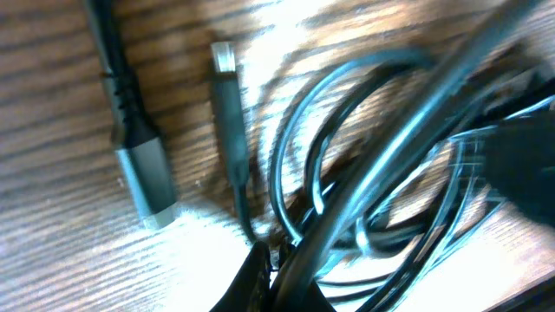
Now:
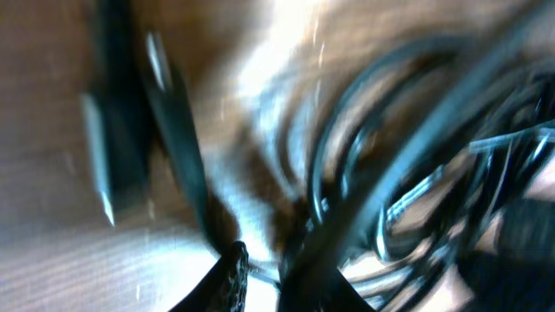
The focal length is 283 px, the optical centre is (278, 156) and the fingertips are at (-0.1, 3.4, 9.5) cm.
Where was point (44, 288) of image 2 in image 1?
[98, 283]
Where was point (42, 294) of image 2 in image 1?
[97, 288]
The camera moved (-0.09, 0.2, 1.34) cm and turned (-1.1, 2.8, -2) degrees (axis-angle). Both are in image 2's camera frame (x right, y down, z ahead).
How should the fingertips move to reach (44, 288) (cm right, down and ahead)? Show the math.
In image 1: (98, 283)
Lens distortion: small
Without the rotation = (98, 283) rotated by (1.1, -2.8, 2) degrees = (75, 274)
Parallax in x = 75 - 44 = 31 px
Pixels from centre = 75 - 278 = -203 px
Depth = (focal length · move right - pixels from centre · move ahead) / parallax = (283 · (-0.09) - (-203) · 1.34) / 31 = (-25.47 - (-272.02)) / 31 = 246.55 / 31 = 8.0 cm
Right of the camera = (x - centre x) · depth / focal length = (44 - 278) · 8.0 / 283 = -6.6 cm
Down from the camera = (y - centre y) · depth / focal length = (288 - 156) · 8.0 / 283 = 3.7 cm
From the fingertips = (right, down, depth) - fingertips = (-6.6, 3.7, 8.0) - (-0.1, 3.4, 9.5) = (-6.5, 0.3, -1.5) cm
Between the fingers? no
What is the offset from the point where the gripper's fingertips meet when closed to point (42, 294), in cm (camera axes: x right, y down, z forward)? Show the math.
In image 1: (97, 288)
Lens distortion: small
Without the rotation = (97, 288) rotated by (1.1, -2.8, 2) degrees = (74, 279)
Parallax in x = 74 - 42 = 32 px
Pixels from centre = 74 - 278 = -204 px
Depth = (focal length · move right - pixels from centre · move ahead) / parallax = (283 · (-0.09) - (-204) · 1.34) / 32 = (-25.47 - (-273.36)) / 32 = 247.89 / 32 = 7.7 cm
Right of the camera = (x - centre x) · depth / focal length = (42 - 278) · 7.7 / 283 = -6.4 cm
Down from the camera = (y - centre y) · depth / focal length = (294 - 156) · 7.7 / 283 = 3.8 cm
From the fingertips = (right, down, depth) - fingertips = (-6.4, 3.8, 7.7) - (-0.1, 3.4, 9.5) = (-6.3, 0.4, -1.8) cm
Between the fingers? no
